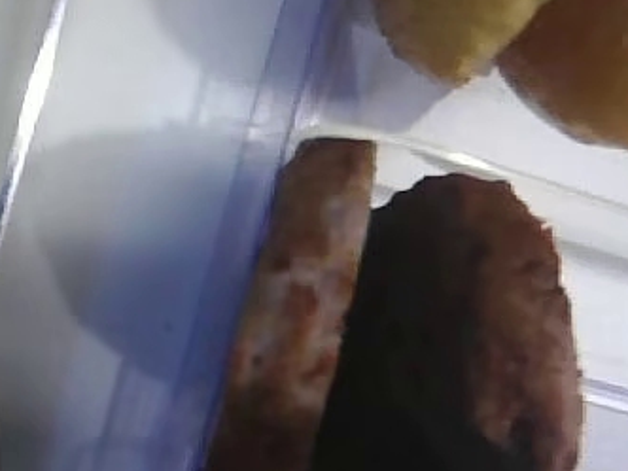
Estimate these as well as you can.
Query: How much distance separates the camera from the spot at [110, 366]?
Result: Approximately 20.6 cm
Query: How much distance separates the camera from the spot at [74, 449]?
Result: Approximately 20.5 cm
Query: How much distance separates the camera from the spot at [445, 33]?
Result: Approximately 15.9 cm
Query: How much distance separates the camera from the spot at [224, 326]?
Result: Approximately 21.4 cm
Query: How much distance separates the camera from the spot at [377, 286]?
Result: Approximately 17.8 cm
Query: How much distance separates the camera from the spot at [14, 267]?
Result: Approximately 19.9 cm
